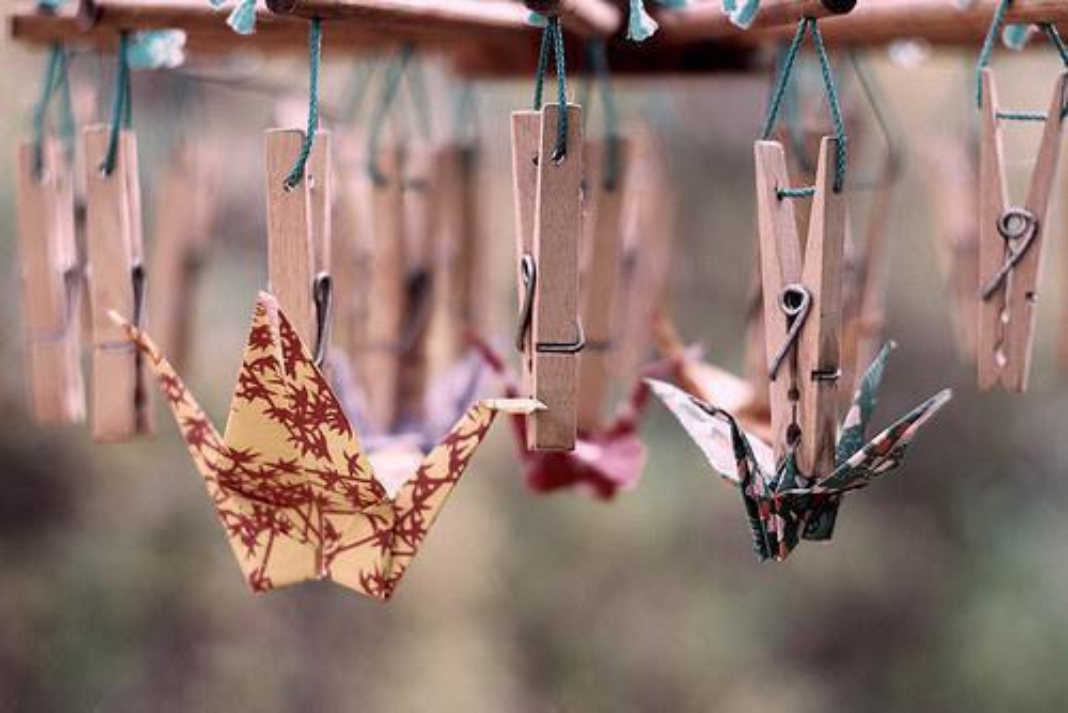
How distant is the folded paper at 310,468 from the hanging string at 827,88?
Just about 13.4 cm.
i need the depth for the teal string loop at 310,105
45.1 cm from the camera.
what is distance of the hanging string at 827,88 to the camera
43.7 cm.
From the viewpoint of this shot, is the folded paper at 310,468 under 20 cm away?
no
Estimate depth: the dark brown clothespin at 547,267.
It's roughly 44.8 cm from the lens.
The spot at 270,481 is how far from the camera?
Depth: 46.6 cm.
Which is closest to the camera between the spot at 825,353 and the spot at 135,423?
Pretty sure it's the spot at 825,353.
How far does the camera sit from the spot at 1000,323?
Depth: 48.4 cm.
